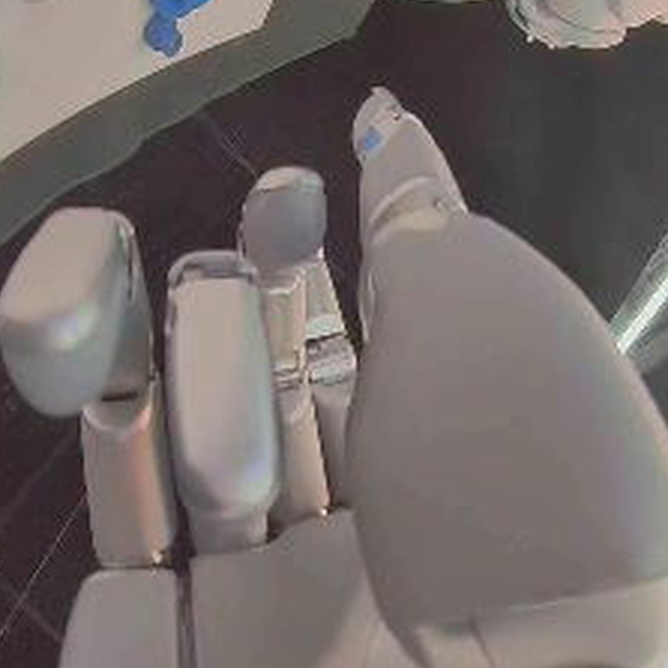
Tell me the distance from the viewpoint to pixel (606,157). I need it in m.
0.974
Is pixel (498,172) nearer to the camera than pixel (268,28), or the other way round?
pixel (268,28)
What distance is pixel (567,157) from the camera at in m?
0.993
How far away from the viewer does pixel (549,235) sit in m?
1.072
how far away is pixel (190,40) from the camera in this shot
I need it in m.
0.279
Compute the depth of pixel (334,7) in camera coordinates. I need it in m.
0.505
